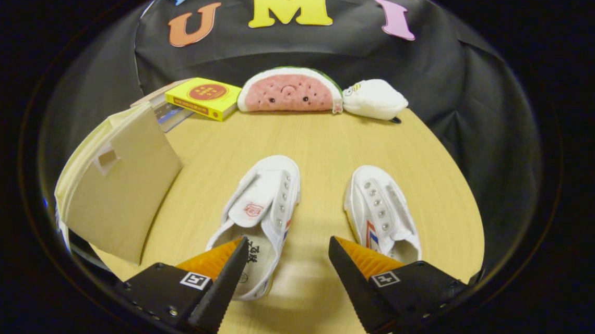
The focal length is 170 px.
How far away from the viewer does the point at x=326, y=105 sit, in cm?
about 44 cm
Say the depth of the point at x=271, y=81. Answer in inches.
about 15 in
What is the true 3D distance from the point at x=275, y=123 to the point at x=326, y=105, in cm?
about 16 cm
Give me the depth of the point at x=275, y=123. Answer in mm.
about 419 mm
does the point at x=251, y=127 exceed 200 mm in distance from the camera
yes
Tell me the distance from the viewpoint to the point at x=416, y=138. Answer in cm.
about 40 cm
